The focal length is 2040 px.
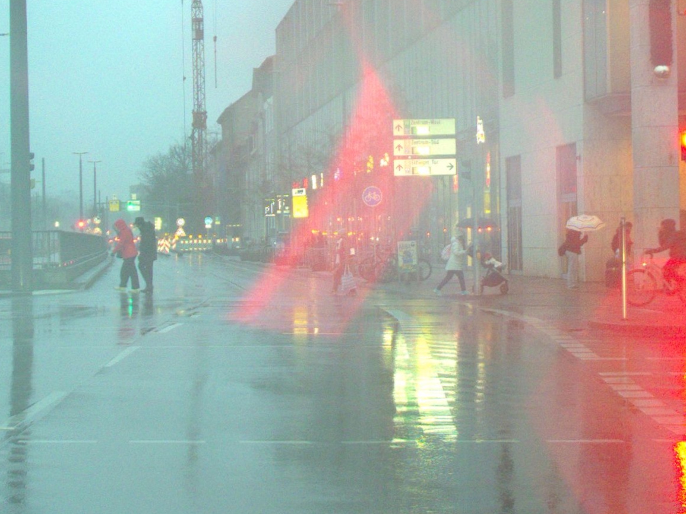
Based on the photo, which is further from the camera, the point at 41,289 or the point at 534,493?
the point at 534,493

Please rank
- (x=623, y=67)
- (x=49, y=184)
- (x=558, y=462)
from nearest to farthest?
(x=49, y=184) → (x=623, y=67) → (x=558, y=462)

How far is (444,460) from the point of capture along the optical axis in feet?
189

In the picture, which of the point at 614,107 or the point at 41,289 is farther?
the point at 614,107

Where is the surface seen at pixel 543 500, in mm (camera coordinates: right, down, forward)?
(5603, 6764, 57165)

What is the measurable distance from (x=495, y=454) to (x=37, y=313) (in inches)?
806

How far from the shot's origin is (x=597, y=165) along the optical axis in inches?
2057

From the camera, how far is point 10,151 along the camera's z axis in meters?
40.2

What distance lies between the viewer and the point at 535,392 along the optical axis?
188 feet

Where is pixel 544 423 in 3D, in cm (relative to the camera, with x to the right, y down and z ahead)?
(564, 463, 5731)

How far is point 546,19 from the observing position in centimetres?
5871

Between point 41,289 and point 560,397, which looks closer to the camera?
point 41,289

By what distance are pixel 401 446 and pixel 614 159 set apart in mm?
10978

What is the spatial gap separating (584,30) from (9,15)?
71.0ft

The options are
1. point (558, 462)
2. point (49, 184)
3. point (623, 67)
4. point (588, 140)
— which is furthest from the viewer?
point (558, 462)

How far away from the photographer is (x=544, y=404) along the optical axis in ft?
189

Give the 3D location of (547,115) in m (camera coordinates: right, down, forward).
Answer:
(5.88, -4.05, 58.85)

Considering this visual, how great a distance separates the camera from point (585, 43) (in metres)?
53.4

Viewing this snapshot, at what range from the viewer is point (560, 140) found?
57334mm

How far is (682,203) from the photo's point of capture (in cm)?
4608

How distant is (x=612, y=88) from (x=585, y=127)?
382 cm

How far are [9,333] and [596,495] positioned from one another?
22313mm

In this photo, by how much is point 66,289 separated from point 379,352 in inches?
534
